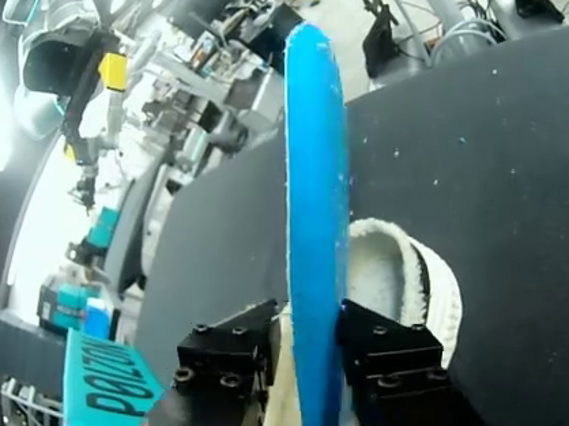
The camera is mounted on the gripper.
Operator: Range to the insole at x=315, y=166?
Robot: 8.0 cm
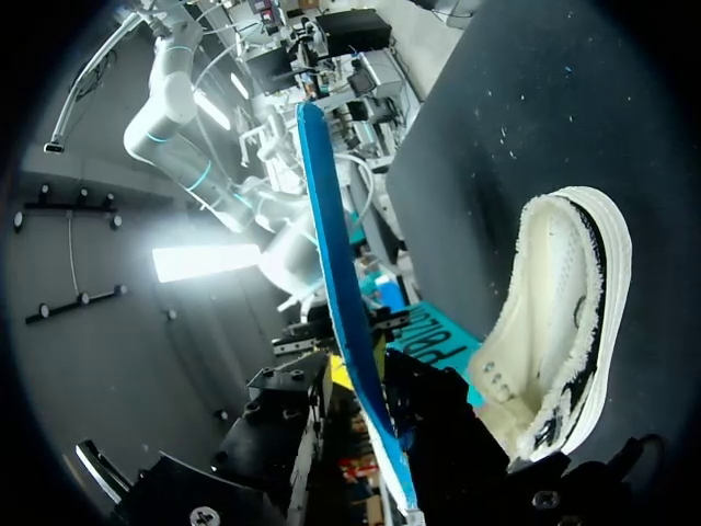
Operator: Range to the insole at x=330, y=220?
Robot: 8.7 cm
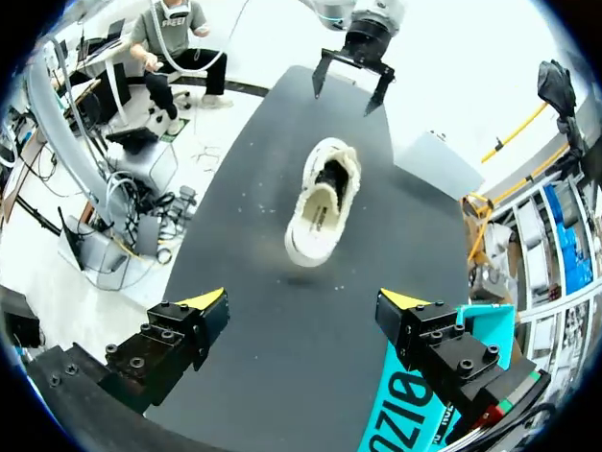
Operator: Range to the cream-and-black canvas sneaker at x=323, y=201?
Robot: 32.2 cm
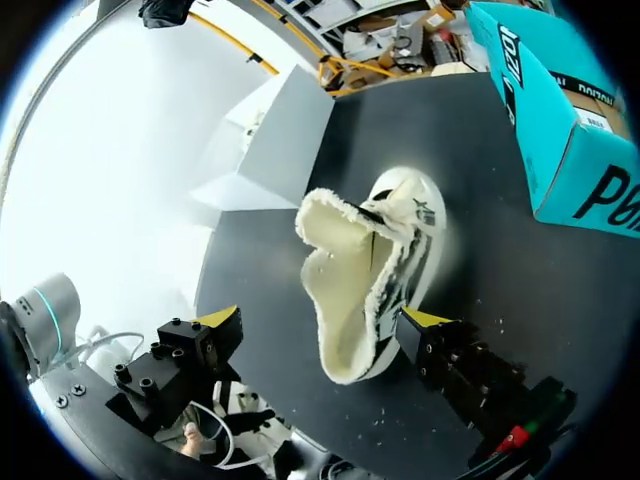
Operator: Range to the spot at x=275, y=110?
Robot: 32.2 cm
